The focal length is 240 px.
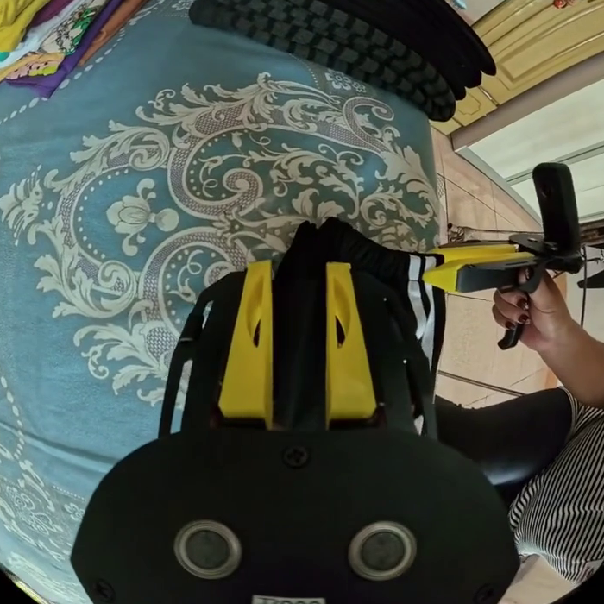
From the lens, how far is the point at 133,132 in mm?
174

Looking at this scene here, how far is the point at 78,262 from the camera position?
0.164 metres

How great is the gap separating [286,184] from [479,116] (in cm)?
182.7

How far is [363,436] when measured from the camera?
0.179ft

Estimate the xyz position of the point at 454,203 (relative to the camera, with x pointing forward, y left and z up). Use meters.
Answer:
(1.352, -1.031, 0.633)

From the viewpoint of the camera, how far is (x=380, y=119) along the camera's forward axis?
27.2cm

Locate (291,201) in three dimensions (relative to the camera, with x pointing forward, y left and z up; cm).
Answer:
(23.1, 1.1, 10.1)

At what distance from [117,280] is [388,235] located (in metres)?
0.289

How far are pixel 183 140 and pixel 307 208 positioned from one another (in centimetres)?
15.0

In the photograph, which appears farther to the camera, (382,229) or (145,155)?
(382,229)

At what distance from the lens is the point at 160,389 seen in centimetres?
19.1

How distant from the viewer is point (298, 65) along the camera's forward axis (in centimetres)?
23.3

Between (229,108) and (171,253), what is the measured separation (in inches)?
6.90

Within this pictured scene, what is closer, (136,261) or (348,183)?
(136,261)

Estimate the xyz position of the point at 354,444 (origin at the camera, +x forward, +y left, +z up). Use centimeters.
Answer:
(5.3, -1.3, -3.5)

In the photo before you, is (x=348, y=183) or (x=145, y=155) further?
(x=348, y=183)

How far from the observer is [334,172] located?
24.7 cm

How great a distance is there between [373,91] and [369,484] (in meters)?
0.434

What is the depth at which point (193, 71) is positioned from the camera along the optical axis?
189 mm

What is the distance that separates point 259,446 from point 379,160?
0.324 metres

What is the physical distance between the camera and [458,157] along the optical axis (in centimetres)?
140.4
